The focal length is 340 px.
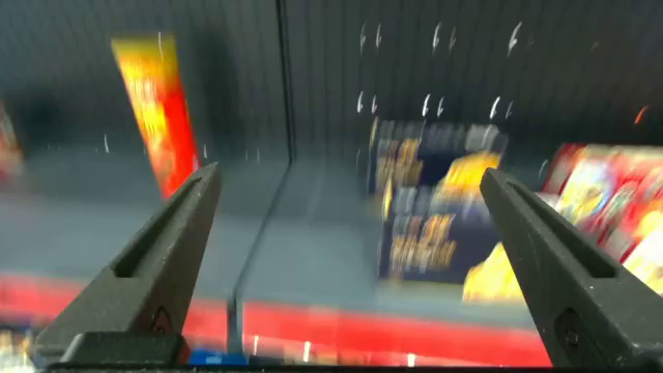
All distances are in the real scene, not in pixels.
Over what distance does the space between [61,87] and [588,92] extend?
2.624ft

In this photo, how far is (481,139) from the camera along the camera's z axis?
39.3cm

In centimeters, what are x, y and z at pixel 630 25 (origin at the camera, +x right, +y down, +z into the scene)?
(35.4, -18.7, 39.9)

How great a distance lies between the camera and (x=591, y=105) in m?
0.452

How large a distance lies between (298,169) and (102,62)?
350 mm

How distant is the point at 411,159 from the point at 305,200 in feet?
0.495

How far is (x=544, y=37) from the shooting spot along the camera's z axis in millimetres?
417

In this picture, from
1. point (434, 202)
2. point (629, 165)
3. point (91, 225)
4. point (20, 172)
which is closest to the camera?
point (434, 202)

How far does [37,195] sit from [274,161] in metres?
0.346

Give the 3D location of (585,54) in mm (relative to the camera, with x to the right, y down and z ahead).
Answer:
(320, -162, 421)

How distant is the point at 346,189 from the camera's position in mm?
481

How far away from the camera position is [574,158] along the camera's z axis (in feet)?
1.251

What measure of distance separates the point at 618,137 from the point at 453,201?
353mm

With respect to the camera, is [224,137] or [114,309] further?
[224,137]

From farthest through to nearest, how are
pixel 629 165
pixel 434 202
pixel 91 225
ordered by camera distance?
pixel 91 225
pixel 629 165
pixel 434 202

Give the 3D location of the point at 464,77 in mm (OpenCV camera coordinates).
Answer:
(183, -145, 456)

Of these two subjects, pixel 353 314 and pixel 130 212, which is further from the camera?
pixel 130 212

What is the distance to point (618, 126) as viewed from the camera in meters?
0.461

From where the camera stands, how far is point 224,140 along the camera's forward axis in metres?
0.566

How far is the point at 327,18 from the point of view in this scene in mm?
440

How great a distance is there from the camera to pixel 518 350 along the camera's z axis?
310 mm

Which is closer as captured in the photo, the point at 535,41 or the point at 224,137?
the point at 535,41

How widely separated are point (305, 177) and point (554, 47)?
364mm
